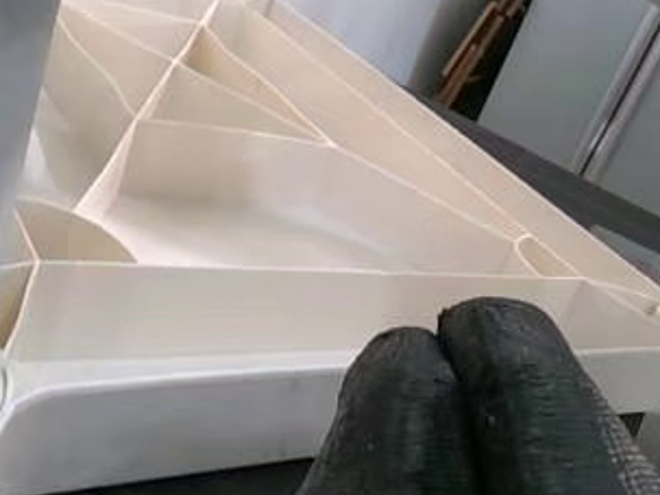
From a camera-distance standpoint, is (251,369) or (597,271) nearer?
(251,369)

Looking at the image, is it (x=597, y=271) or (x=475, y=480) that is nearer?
(x=475, y=480)

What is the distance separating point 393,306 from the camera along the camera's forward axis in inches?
11.40

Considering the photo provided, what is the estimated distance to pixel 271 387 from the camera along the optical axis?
0.240 metres

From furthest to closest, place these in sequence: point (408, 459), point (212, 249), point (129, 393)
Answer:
point (212, 249)
point (129, 393)
point (408, 459)

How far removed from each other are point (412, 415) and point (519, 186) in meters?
0.358

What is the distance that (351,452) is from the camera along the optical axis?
70 millimetres

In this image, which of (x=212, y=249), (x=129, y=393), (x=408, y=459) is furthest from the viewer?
(x=212, y=249)

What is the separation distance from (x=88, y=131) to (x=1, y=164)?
209 millimetres

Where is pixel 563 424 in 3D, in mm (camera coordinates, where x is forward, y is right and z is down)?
(69, 18, 14)

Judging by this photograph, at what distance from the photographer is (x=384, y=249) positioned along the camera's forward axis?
38.4 centimetres

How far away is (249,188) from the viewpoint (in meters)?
0.379

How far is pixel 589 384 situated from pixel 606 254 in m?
0.326

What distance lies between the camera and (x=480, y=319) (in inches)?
3.54

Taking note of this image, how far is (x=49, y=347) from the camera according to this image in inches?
9.30

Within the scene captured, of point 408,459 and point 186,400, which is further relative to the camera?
point 186,400

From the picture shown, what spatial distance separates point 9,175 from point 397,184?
22.4 cm

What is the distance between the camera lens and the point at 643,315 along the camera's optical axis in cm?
36.3

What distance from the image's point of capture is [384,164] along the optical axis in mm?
442

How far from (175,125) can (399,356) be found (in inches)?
11.19

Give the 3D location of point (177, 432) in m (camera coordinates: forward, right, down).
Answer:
(0.234, -0.040, 0.049)

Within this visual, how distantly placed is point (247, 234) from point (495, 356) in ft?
0.955

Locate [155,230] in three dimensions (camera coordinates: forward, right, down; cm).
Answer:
(34.5, -6.6, -0.6)
